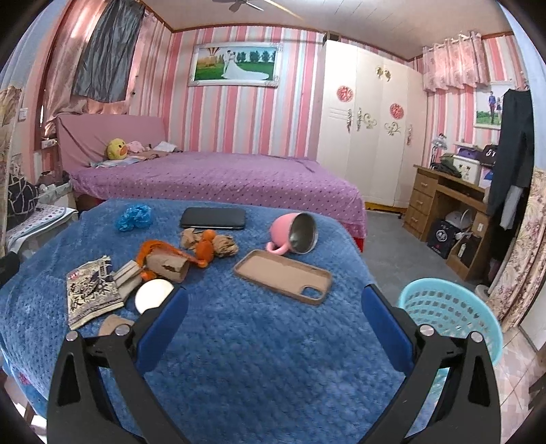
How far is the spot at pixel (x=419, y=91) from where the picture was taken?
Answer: 1.98 m
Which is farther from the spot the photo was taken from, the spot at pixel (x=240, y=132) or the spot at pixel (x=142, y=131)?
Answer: the spot at pixel (x=240, y=132)
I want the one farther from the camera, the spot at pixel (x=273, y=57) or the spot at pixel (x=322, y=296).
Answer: the spot at pixel (x=273, y=57)
